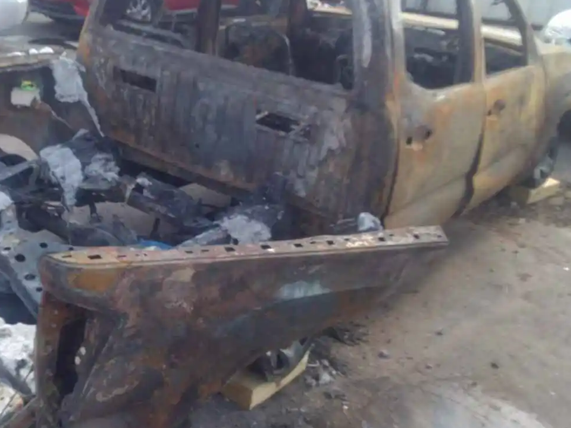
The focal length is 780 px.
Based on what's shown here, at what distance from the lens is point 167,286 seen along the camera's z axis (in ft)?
7.34

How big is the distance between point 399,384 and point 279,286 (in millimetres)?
1475

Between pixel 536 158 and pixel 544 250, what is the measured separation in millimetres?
620

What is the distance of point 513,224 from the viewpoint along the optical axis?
5.89m

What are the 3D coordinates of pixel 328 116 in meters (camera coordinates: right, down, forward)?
(0.18, -0.41, 3.36)

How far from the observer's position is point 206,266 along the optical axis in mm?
2282

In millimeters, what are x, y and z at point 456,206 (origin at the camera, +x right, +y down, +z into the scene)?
(898, -39, 4346)

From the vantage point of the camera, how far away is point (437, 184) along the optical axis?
153 inches

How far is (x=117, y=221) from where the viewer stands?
3586 mm

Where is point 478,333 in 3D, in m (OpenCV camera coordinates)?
(1.01, 0.64, 4.34)

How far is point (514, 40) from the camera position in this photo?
5.00 m

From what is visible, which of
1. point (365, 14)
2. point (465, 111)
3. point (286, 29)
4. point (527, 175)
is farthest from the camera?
point (527, 175)

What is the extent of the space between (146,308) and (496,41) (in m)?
3.63

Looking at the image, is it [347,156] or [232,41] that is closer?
[347,156]

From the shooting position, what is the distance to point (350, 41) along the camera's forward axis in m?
4.63

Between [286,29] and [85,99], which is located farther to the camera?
[286,29]

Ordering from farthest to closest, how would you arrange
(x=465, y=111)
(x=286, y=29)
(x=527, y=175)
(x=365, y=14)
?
(x=527, y=175)
(x=286, y=29)
(x=465, y=111)
(x=365, y=14)

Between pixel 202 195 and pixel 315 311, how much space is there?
1931mm

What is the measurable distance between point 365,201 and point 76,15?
7767mm

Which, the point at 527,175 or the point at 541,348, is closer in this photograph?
the point at 541,348

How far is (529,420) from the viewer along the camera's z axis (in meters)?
3.67

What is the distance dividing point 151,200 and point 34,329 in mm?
1293

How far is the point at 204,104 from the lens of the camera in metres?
3.68
